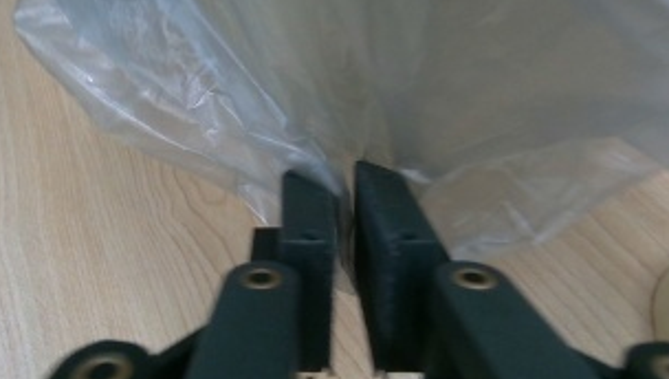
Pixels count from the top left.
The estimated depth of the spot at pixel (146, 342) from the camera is 15.0 centimeters.
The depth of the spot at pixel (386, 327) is 7.9 centimeters.
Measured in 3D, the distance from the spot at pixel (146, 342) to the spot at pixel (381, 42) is 11.7 centimeters.
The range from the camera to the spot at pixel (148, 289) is 15.8 centimeters.
